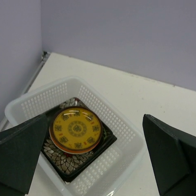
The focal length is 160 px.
How far must the jaws travel forward to reach the level of the yellow plate at pixel (76, 129)? Tell me briefly.
=> Still 0.143 m.
Say whether the yellow plate at pixel (76, 129) is left of the gripper. Answer yes or no.
=> Yes
